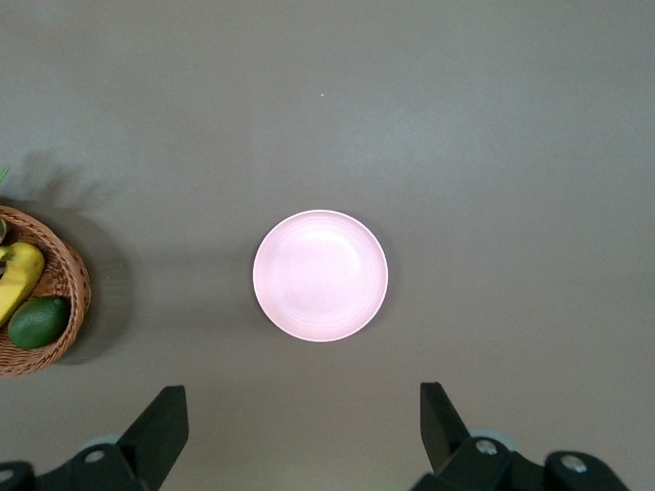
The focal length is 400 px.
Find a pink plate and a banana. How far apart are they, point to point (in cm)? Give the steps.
Pink plate: at (319, 271), depth: about 59.0 cm
Banana: at (26, 261), depth: about 52.8 cm
Difference in the image plane: about 39.4 cm
Depth difference = 59.0 - 52.8 = 6.2 cm
Straight-line distance = sqrt(difference in the image plane^2 + depth difference^2) = sqrt(39.4^2 + 6.2^2) = 39.9 cm
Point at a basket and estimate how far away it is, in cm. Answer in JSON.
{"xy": [64, 278], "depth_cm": 58.4}
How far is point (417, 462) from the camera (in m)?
0.642
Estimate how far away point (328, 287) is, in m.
0.593
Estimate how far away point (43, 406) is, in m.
0.631
